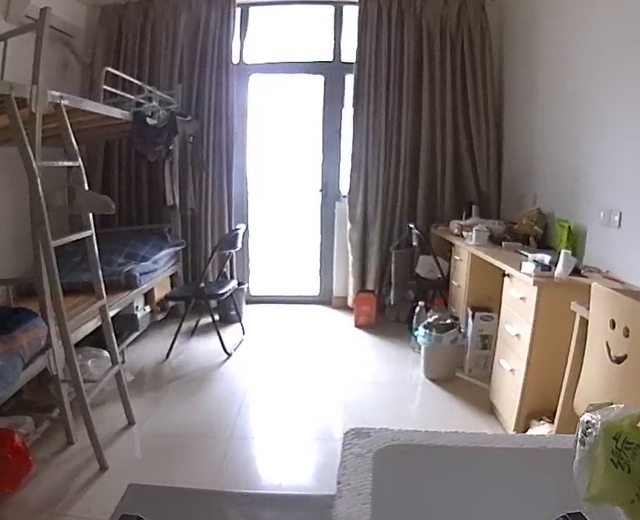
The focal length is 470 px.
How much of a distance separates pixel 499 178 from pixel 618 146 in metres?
1.573

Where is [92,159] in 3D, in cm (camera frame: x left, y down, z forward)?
(179.1, -89.0, 342.1)

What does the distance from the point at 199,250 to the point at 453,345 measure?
77.80 inches

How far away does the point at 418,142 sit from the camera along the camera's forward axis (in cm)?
339.8

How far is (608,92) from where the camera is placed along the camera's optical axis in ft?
6.170

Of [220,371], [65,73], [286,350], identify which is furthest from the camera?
[65,73]

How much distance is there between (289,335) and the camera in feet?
9.920

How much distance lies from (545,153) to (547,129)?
0.514 ft

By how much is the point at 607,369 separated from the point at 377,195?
2.536 m

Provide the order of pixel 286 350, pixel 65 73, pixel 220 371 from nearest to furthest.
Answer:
pixel 220 371
pixel 286 350
pixel 65 73

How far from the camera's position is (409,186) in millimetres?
3441

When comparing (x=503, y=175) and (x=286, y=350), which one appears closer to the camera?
(x=286, y=350)

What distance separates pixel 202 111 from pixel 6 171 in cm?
145.4

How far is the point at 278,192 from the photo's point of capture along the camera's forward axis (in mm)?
3625

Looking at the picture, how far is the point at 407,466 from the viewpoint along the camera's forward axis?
0.235 meters

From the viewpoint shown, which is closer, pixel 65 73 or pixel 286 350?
pixel 286 350

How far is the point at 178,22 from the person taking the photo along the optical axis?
323.9cm

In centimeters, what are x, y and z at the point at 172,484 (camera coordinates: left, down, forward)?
(53.6, 75.9, 145.9)

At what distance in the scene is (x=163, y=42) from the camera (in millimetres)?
3258

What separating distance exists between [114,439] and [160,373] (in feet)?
2.257

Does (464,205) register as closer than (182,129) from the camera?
No

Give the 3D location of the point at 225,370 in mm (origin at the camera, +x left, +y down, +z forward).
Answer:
(512, 581, 2448)

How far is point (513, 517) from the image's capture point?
232 millimetres
